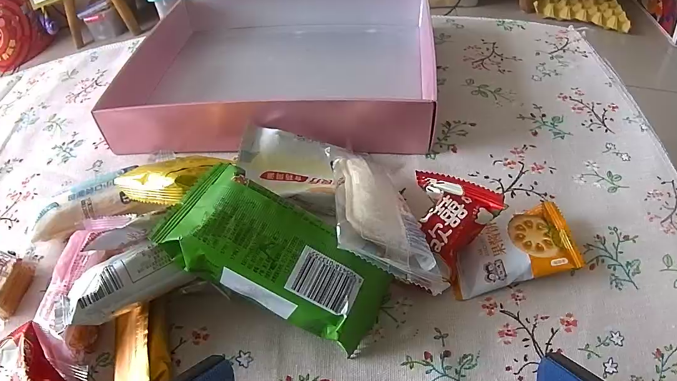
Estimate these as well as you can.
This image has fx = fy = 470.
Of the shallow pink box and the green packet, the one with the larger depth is the shallow pink box.
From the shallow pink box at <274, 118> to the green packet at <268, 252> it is 12.8 cm.
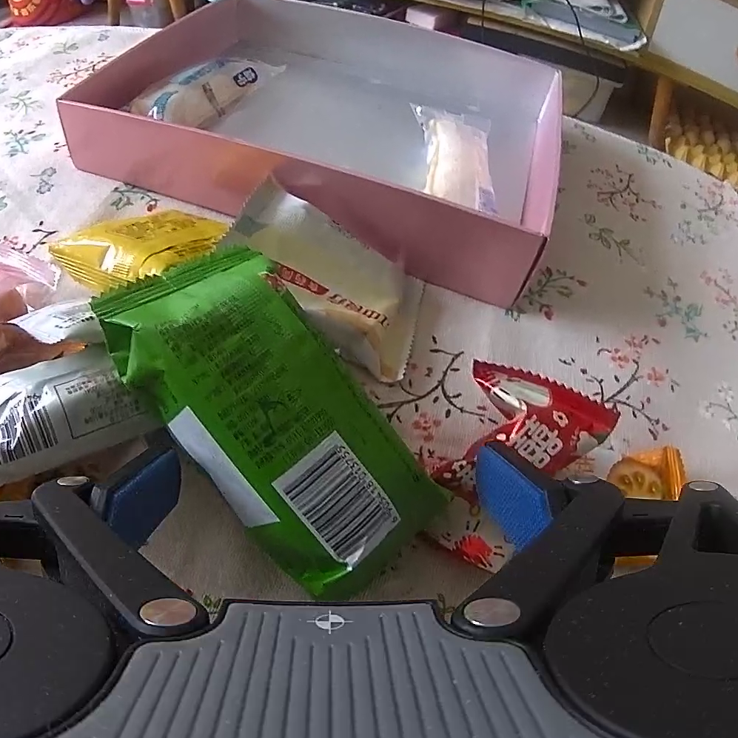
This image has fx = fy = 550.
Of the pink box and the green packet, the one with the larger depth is the pink box.
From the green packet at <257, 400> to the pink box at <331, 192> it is 12.0 cm.
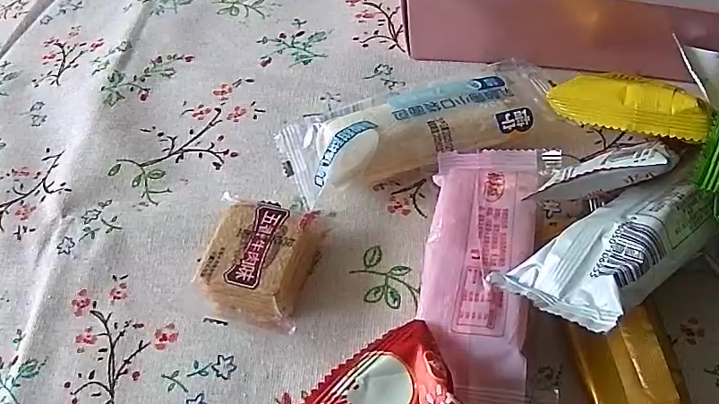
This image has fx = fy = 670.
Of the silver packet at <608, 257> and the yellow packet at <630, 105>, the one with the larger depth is the yellow packet.
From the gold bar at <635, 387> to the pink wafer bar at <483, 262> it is 6.5 cm.
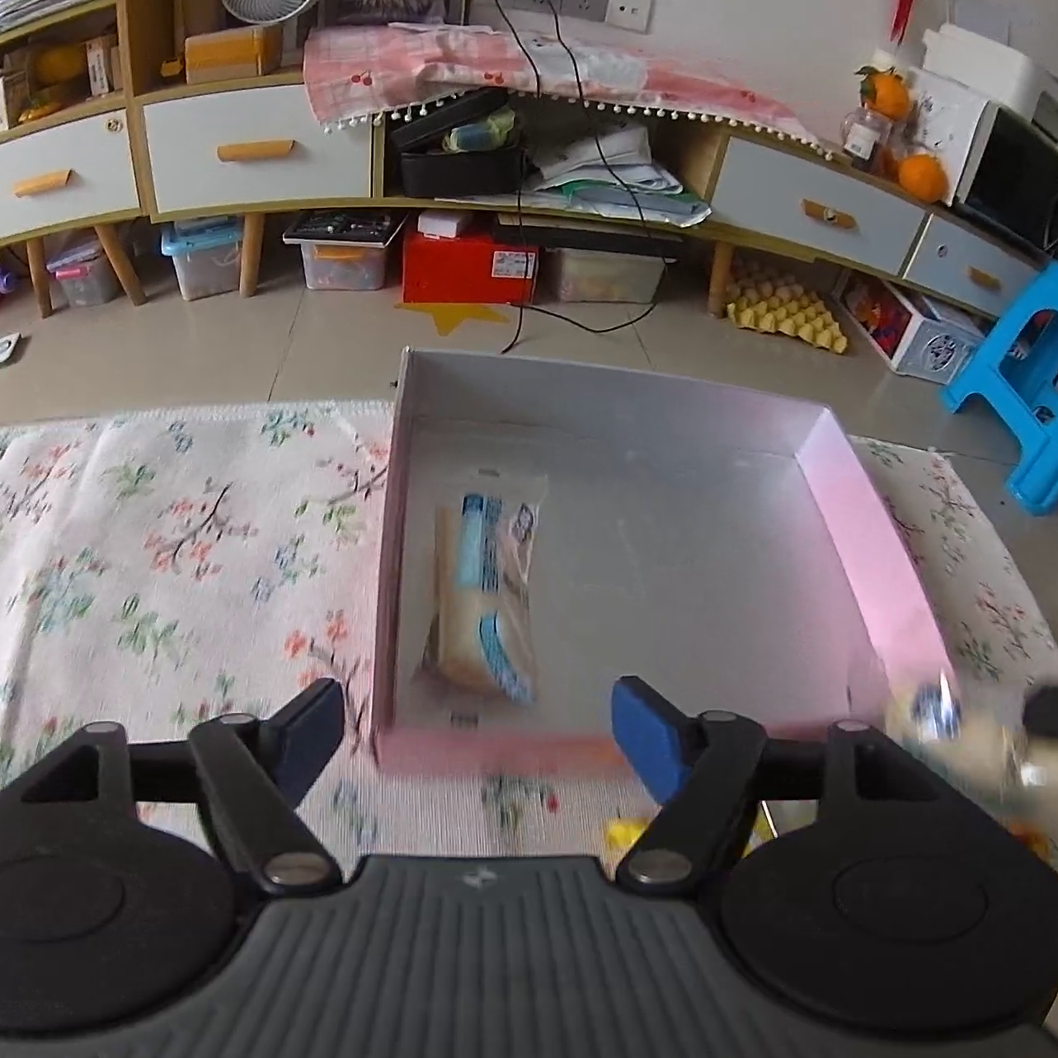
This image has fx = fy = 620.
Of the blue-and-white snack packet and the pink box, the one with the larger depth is the pink box.
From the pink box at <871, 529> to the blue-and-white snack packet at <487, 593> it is 21.2 cm.
